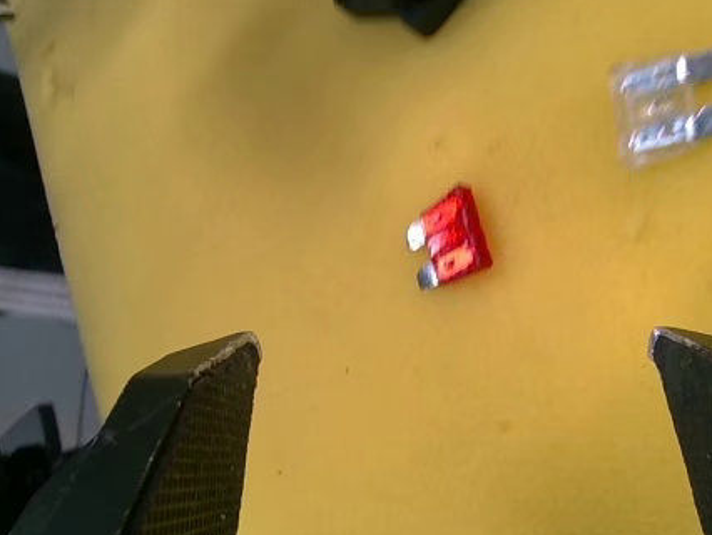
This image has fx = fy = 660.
### The spot at (691, 295): more than 0.055m from the lens or not?
yes

### I'd like the distance from the camera to the spot at (298, 264). Give it in metres. Leave out the unit.
0.172

### So how far away from us is the spot at (492, 448) in this picture? Give it in metres. Leave out the unit.
0.127

### What depth would a depth sensor at the camera report for the spot at (348, 325)? Give it in metres. Leave out the unit.
0.158

### Quick one: depth of the spot at (666, 179)? Give it in metres. Leave out the unit.
0.113

### how far away is the spot at (691, 295) from the spot at (298, 264)
Give it in metres. Leave out the unit.
0.097

### Tell me if the spot at (393, 316) is farther away than the spot at (622, 249).
yes

### Distance, the spot at (492, 448) to the spot at (666, 179)? Give it in metres. Leave out the unit.
0.060

